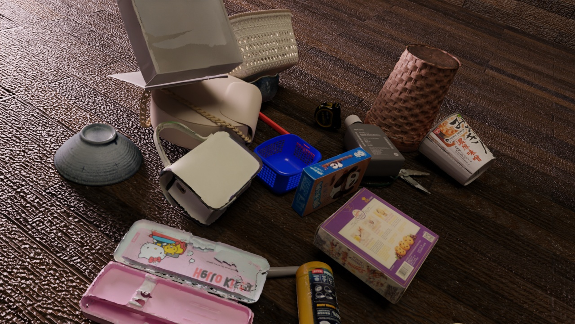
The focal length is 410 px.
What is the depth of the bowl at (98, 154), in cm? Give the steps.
Opposite edges: (53, 158), (142, 158)
Actual size ≈ 14.7 cm
Size in the image = 142 - 53 = 89 px
Distance = focal length · actual size / size in the image = 410 · 14.7 / 89 = 67.7 cm
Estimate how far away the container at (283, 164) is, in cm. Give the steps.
Opposite edges: (302, 139), (263, 183)
Actual size ≈ 10.8 cm
Size in the image = √((302 - 263)² + (183 - 139)²) = 59 px
Distance = focal length · actual size / size in the image = 410 · 10.8 / 59 = 75.1 cm
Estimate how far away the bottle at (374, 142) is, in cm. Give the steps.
Opposite edges: (347, 117), (394, 176)
Actual size ≈ 16.2 cm
Size in the image = √((394 - 347)² + (176 - 117)²) = 75 px
Distance = focal length · actual size / size in the image = 410 · 16.2 / 75 = 88.6 cm
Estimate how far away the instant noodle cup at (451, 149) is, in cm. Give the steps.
Opposite edges: (434, 126), (476, 178)
Actual size ≈ 14.7 cm
Size in the image = √((476 - 434)² + (178 - 126)²) = 67 px
Distance = focal length · actual size / size in the image = 410 · 14.7 / 67 = 90.0 cm
